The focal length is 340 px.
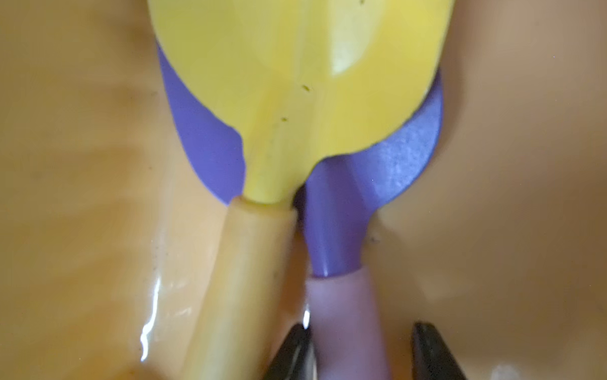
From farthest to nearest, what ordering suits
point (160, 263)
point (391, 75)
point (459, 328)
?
point (160, 263), point (459, 328), point (391, 75)

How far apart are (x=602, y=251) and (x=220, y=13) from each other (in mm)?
111

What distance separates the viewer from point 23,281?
0.300 ft

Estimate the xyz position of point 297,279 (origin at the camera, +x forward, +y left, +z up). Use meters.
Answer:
(0.101, 0.001, -0.023)

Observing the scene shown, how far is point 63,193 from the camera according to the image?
0.093 meters

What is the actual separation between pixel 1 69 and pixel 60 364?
0.072 m

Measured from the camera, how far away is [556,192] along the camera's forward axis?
0.260 ft

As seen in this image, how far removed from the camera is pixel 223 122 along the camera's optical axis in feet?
0.304

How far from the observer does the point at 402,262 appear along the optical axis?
9.5 cm

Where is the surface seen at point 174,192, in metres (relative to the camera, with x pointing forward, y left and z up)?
(0.110, 0.038, 0.000)

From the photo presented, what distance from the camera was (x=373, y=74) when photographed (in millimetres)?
75

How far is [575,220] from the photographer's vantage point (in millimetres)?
80

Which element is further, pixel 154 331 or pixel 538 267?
pixel 154 331

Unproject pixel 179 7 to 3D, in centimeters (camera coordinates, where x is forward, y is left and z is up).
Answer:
(7.9, 2.8, 3.9)

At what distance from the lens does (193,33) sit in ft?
0.264

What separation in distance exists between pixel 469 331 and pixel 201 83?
3.73 inches

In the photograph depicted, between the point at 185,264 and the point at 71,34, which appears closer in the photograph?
the point at 71,34

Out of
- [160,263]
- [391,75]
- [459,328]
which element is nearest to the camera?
[391,75]

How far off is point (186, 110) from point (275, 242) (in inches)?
1.64

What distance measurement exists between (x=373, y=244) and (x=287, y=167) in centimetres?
3.4

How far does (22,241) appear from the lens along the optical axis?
0.089 meters

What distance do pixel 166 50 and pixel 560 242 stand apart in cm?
10.9

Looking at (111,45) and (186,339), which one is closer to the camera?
(111,45)
